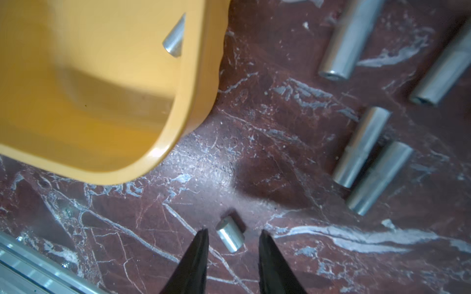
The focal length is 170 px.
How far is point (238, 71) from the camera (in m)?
0.114
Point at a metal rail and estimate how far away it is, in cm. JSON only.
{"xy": [38, 269], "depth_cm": 21.4}
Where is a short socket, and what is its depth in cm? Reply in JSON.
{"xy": [230, 237], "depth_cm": 13.2}
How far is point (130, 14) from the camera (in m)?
0.119
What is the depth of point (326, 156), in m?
0.113
